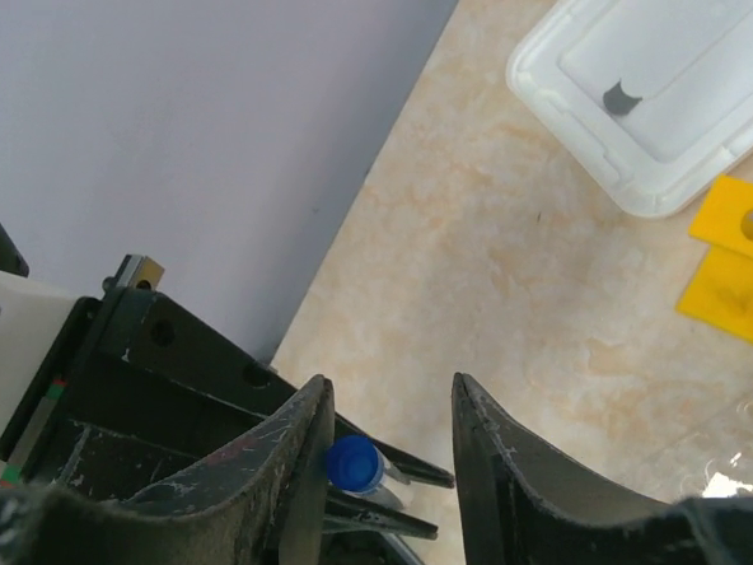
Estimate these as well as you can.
Prompt: Which direction, left or right as seen in the image, should the white lid be nudged to get it closer to the blue cap near x=354, y=458?
Response: Left

Prompt: If a cover slid in from the right edge of the image, would the white lid be hidden after or before the blue cap near x=354, y=458?
Response: Before

Prompt: Suppose the lens is sharp at the distance of the white lid. Is the blue cap near x=354, y=458 blurry from being behind the focus or in front of the focus?
Response: In front of the focus

